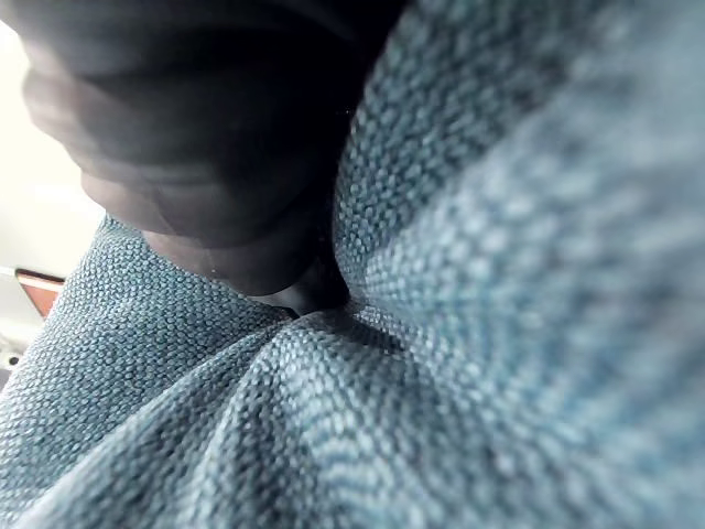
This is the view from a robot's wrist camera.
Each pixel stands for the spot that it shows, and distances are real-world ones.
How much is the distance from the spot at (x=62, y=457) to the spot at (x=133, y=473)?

2.3 centimetres

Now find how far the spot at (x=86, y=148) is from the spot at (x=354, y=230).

4.4 centimetres

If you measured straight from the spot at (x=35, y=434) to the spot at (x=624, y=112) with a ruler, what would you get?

11.4 centimetres

